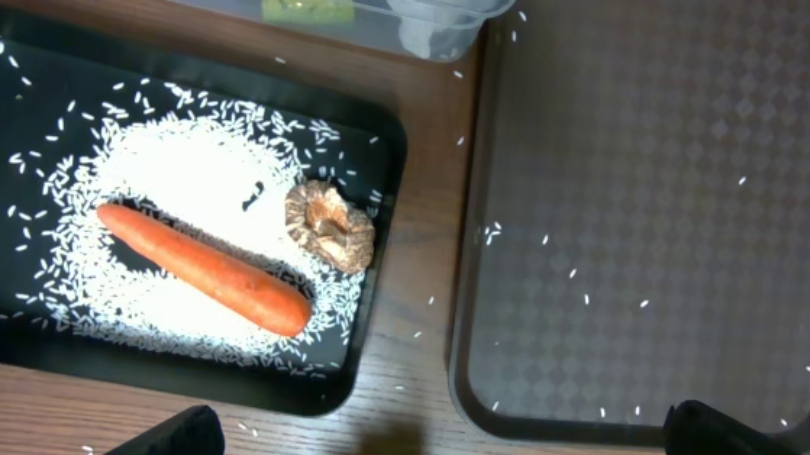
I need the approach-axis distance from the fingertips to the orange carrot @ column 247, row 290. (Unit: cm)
16.8
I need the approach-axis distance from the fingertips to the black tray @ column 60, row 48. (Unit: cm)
23.5
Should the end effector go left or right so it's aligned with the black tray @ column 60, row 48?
left
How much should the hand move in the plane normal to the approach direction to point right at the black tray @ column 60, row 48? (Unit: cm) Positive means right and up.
(-23.1, 6.4)
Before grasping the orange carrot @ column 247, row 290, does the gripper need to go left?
yes
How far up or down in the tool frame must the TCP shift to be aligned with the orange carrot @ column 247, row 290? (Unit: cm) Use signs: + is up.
-6.4
